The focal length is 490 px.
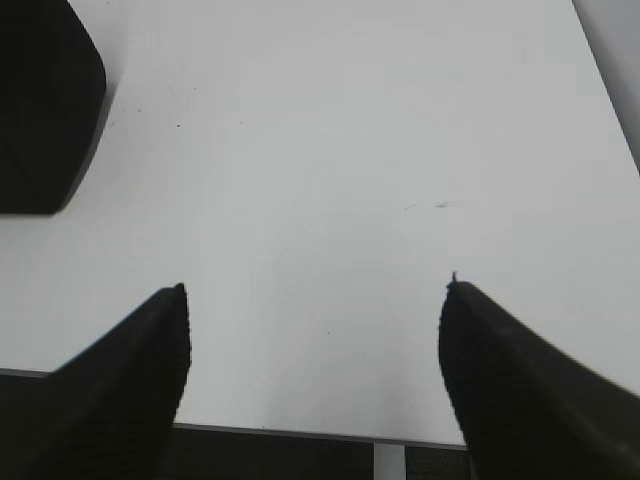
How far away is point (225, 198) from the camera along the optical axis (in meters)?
0.39

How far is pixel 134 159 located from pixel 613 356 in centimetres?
38.2

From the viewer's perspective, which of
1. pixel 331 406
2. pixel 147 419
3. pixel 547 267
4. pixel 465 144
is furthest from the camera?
pixel 465 144

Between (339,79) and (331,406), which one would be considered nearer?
(331,406)

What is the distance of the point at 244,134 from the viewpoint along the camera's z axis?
42.2 cm

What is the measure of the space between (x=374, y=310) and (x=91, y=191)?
0.24 metres

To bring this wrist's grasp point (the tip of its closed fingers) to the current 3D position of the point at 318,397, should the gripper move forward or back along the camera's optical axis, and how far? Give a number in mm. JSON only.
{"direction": "forward", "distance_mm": 189}

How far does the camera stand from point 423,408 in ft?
1.01

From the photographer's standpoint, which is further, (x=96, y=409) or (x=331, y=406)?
(x=331, y=406)

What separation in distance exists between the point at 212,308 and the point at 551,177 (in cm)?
28.7

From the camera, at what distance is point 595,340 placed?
331mm

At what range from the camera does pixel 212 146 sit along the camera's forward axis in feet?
1.36

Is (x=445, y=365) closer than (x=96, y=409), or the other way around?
(x=96, y=409)

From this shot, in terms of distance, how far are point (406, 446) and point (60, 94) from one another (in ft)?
1.12

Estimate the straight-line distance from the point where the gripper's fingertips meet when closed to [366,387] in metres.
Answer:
0.21

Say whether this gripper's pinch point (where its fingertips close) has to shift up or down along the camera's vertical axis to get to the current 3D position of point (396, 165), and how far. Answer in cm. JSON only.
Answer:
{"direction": "up", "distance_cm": 7.2}

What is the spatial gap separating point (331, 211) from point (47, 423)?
1.052ft

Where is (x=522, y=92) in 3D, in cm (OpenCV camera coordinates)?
(18.4, -11.9, 45.5)

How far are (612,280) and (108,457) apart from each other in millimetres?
367

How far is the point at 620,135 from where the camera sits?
16.87 inches

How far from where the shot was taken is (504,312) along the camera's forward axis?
0.334ft

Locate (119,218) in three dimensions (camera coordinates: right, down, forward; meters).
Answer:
(-0.154, -0.002, 0.375)

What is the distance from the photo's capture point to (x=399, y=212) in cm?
38.3

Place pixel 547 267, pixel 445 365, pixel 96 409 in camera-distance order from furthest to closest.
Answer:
1. pixel 547 267
2. pixel 445 365
3. pixel 96 409

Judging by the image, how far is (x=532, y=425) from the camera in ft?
0.25

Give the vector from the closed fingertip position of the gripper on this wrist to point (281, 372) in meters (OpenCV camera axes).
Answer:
(-0.025, 0.072, 0.196)

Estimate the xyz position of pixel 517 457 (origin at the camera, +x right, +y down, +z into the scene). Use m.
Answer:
(0.032, 0.039, 0.082)
